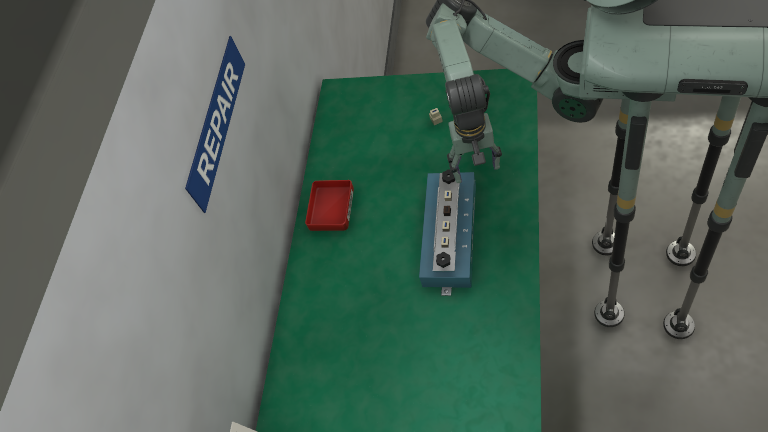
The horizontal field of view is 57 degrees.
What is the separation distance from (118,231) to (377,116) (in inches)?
41.13

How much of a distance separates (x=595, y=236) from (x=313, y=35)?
124.0 centimetres

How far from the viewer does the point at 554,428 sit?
7.450ft

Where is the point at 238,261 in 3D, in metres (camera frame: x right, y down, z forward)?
(-0.324, 0.101, 1.578)

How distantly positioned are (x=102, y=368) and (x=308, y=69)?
1.210 metres

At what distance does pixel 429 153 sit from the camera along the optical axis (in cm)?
193.8

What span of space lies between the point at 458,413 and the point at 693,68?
85.3 centimetres

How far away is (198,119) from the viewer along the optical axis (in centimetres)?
140.2

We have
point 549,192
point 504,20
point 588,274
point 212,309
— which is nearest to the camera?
point 212,309

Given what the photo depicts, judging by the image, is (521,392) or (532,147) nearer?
(521,392)

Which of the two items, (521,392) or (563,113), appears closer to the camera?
(521,392)

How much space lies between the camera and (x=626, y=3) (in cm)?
130.3

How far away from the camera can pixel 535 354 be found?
1.589 m

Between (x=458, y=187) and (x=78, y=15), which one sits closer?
(x=78, y=15)

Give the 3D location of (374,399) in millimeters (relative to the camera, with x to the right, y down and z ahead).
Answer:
(-22, 416, 1607)

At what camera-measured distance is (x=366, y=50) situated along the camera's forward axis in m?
2.778

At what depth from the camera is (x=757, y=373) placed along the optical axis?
88.13 inches

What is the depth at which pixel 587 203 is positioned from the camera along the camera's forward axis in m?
2.672

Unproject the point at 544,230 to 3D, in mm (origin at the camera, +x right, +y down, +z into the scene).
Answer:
(600, 54, 2648)

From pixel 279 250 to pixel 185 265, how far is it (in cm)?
49.5

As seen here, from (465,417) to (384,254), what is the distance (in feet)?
1.512

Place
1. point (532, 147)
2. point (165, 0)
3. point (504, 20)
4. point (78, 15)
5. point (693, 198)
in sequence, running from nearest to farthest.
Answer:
point (78, 15), point (165, 0), point (532, 147), point (693, 198), point (504, 20)

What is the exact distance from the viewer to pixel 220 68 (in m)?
1.498
